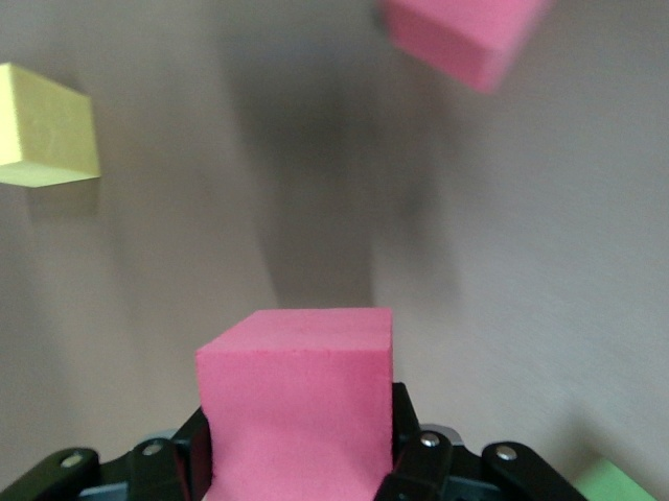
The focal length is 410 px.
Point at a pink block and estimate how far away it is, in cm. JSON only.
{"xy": [296, 381], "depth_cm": 11.7}
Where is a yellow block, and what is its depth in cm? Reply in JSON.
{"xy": [47, 135], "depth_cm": 25.7}
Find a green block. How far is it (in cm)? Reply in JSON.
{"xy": [602, 482], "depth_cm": 21.3}
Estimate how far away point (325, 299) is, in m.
0.256
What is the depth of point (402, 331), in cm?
24.4
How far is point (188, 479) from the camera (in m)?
0.090
